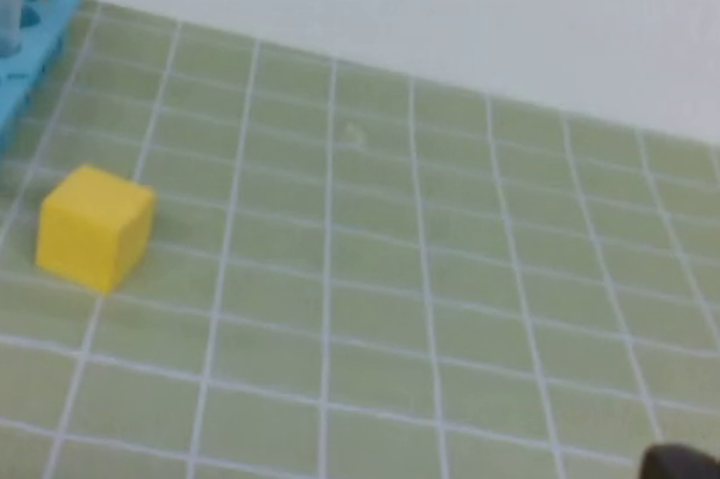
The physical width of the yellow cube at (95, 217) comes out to 5 cm.
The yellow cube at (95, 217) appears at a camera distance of 45 cm.
